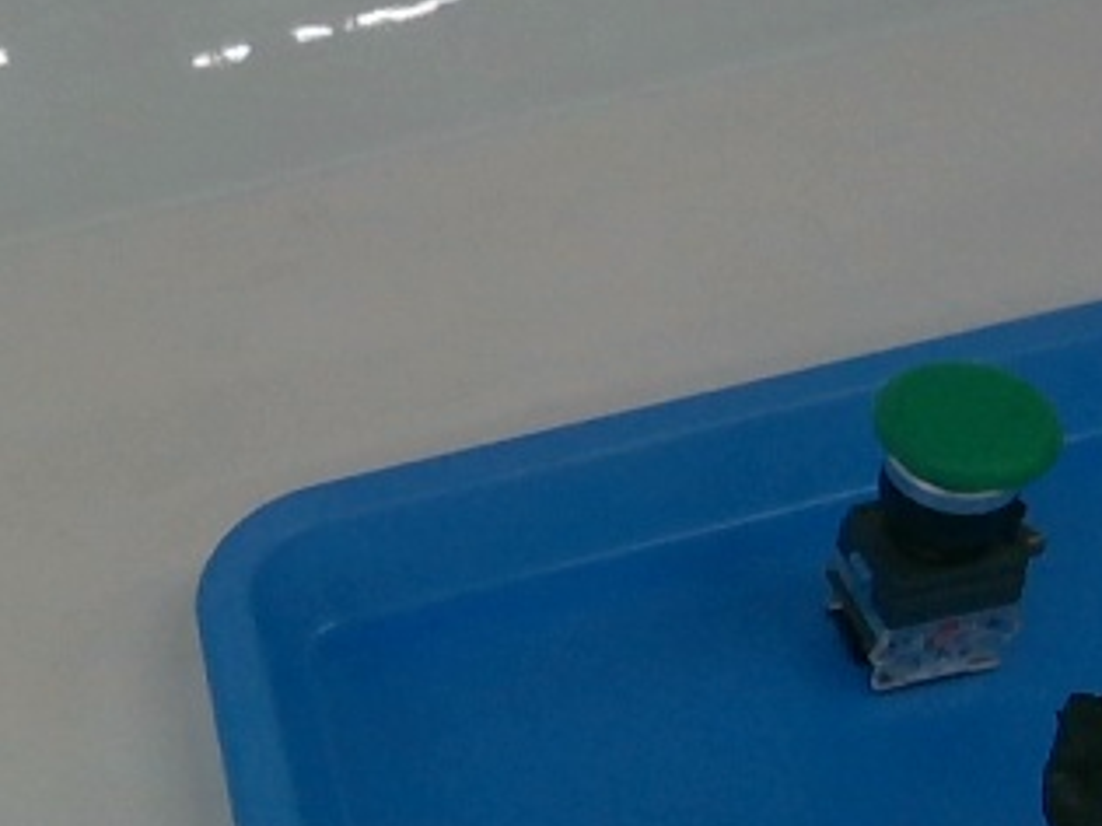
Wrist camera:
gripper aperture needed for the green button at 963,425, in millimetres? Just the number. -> 38
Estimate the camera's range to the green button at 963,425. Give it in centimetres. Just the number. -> 29.6
